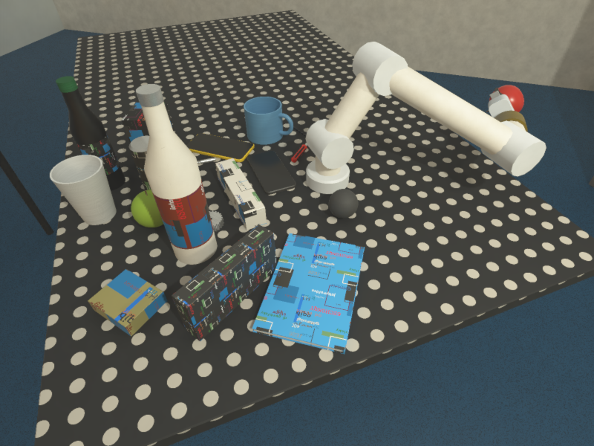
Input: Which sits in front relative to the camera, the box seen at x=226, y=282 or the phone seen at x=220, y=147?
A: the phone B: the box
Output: B
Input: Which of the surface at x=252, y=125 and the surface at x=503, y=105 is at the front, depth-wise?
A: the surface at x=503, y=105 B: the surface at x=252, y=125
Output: A
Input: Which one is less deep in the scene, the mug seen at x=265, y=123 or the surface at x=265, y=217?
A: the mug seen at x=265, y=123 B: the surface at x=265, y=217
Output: B
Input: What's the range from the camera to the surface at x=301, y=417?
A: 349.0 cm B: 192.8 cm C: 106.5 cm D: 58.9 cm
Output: C
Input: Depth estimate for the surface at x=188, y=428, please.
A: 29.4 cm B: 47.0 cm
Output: B
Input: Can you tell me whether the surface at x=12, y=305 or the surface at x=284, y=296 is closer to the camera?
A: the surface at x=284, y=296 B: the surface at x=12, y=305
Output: A
